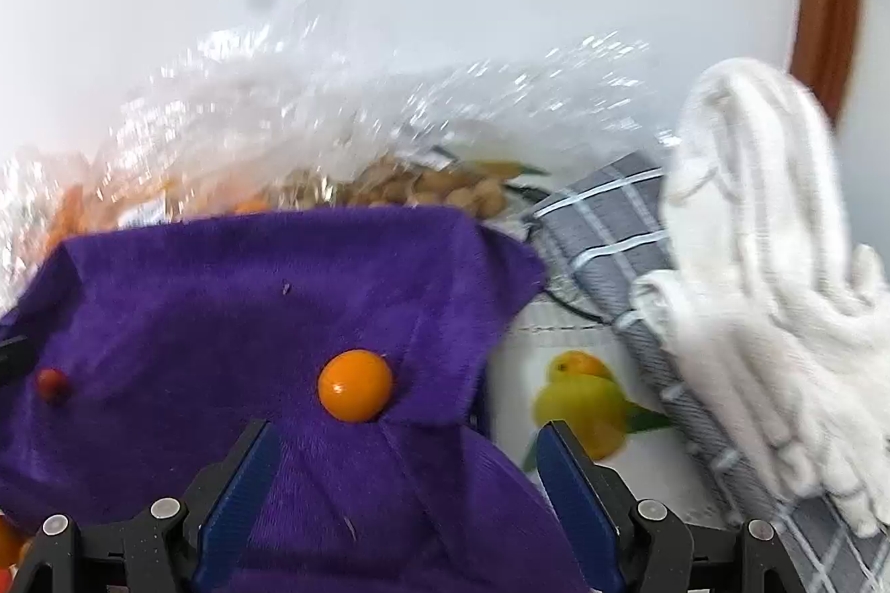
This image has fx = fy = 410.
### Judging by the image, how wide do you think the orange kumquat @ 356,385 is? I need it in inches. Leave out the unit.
1.3

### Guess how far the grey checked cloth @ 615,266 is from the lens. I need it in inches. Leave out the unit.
8.0

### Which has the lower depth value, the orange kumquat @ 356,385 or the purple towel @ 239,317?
orange kumquat

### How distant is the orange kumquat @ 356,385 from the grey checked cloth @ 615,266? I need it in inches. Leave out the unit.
5.9

